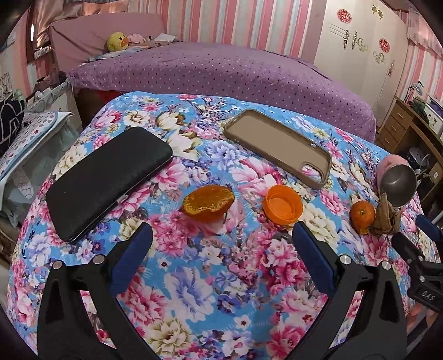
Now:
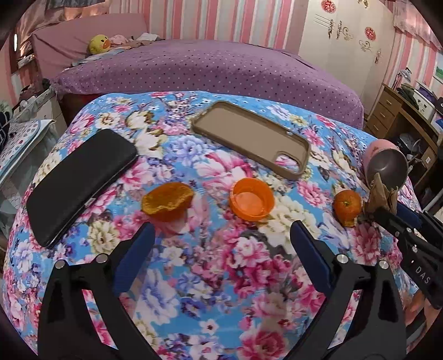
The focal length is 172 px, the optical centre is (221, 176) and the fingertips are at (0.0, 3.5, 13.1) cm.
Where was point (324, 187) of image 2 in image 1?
[342, 197]
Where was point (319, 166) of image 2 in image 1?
[339, 178]
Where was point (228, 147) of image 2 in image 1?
[259, 155]
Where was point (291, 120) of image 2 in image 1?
[314, 132]
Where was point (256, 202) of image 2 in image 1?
[286, 207]
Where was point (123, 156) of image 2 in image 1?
[159, 156]
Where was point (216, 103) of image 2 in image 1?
[245, 111]
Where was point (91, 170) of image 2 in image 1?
[124, 166]
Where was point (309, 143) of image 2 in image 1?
[330, 155]
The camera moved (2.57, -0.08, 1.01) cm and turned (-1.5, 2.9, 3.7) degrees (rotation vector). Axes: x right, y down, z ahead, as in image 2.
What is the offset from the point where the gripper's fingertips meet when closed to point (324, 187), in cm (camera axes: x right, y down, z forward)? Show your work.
In image 1: (342, 197)
Lens distortion: too large to triangulate
Depth by eye: about 17.3 cm
Right of the camera: about 11.9 cm
Down from the camera: about 1.3 cm
Offset = (right, down, depth) - fingertips = (11.9, 1.3, 17.3) - (0.0, 3.5, 13.1) = (11.9, -2.2, 4.2) cm
If I closed now, would that point be between the fingertips? no
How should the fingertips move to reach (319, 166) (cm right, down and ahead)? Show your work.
In image 1: (339, 178)
Lens distortion: too large to triangulate
Depth by eye: about 19.1 cm
Right of the camera: about 12.4 cm
Down from the camera: about -1.2 cm
Offset = (right, down, depth) - fingertips = (12.4, -1.2, 19.1) - (0.0, 3.5, 13.1) = (12.4, -4.7, 6.0) cm
If I closed now, would that point be between the fingertips? no
